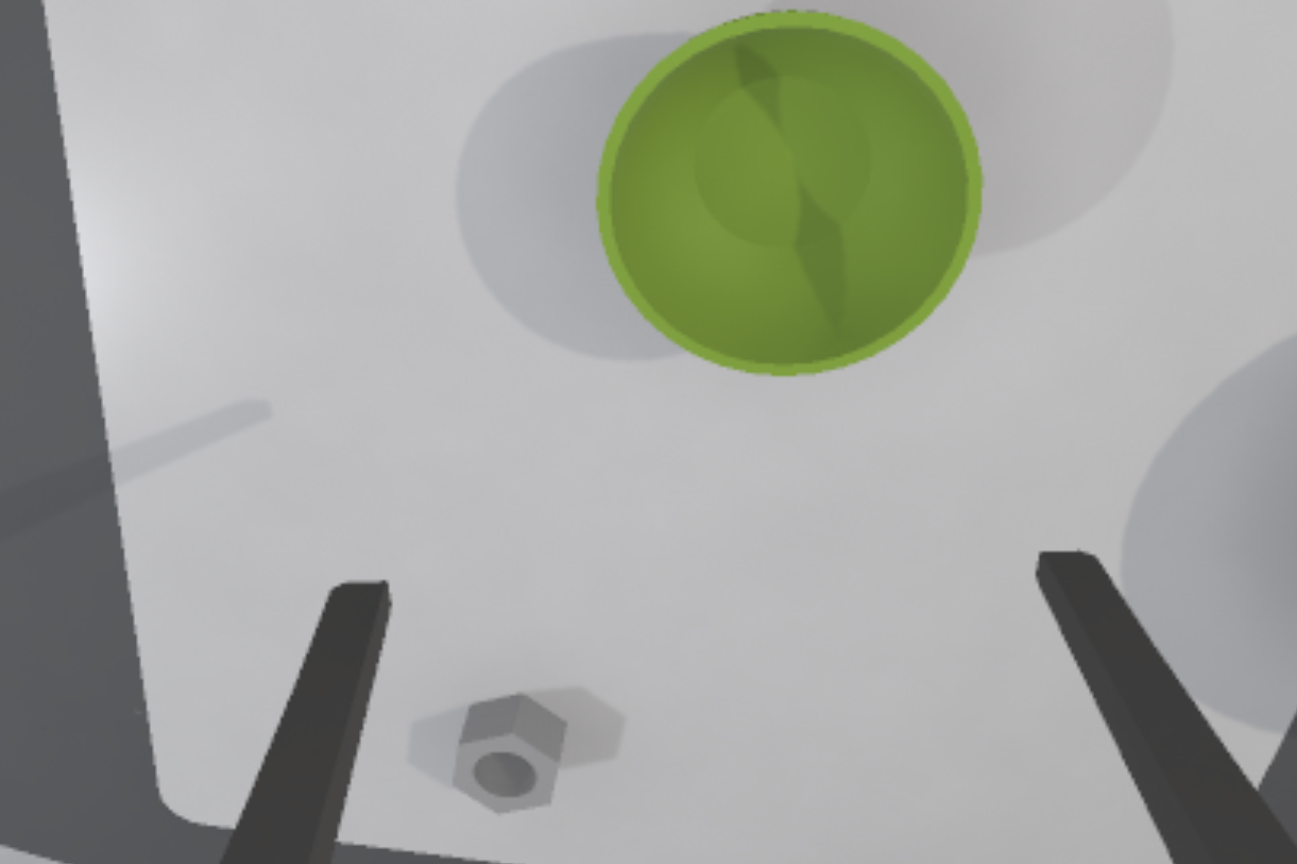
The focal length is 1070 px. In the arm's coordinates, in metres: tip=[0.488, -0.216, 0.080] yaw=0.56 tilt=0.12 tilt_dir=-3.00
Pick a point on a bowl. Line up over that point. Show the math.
Bowl: at (788, 192)
Where the gripper would land: (729, 202)
Error right in the picture ≈ 0.015 m
Error up in the picture ≈ 0.003 m
Picture right, in the arm's axes = (cos(yaw), sin(yaw)) = (cos(0.56), sin(0.56)) = (0.847, 0.531)
Picture up, in the arm's axes = (-sin(yaw), cos(yaw)) = (-0.531, 0.847)
Move = error right × picture right + error up × picture up = 0.015 × (0.847, 0.531) + 0.003 × (-0.531, 0.847) = (0.011, 0.011) m
New position = tip + move = (0.488, -0.216) + (0.011, 0.011) = (0.499, -0.205) m
Distance to move = √(0.011² + 0.011²) = 0.016 m
Already lined up (within 0.02 m)? 0.016 < 0.02, so yes
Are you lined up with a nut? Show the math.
Nut: at (508, 773)
Where the gripper would land: (729, 202)
Error right in the picture ≈ -0.070 m
Error up in the picture ≈ -0.196 m
Picture right, in the arm's axes = (cos(yaw), sin(yaw)) = (cos(0.56), sin(0.56)) = (0.847, 0.531)
Picture up, in the arm's axes = (-sin(yaw), cos(yaw)) = (-0.531, 0.847)
Move = error right × picture right + error up × picture up = -0.070 × (0.847, 0.531) + (-0.196) × (-0.531, 0.847) = (0.045, -0.203) m
New position = tip + move = (0.488, -0.216) + (0.045, -0.203) = (0.533, -0.419) m
Distance to move = √(0.045² + (-0.203)²) = 0.208 m
Lined up (within 0.02 m)? 0.208 ≥ 0.02, so no
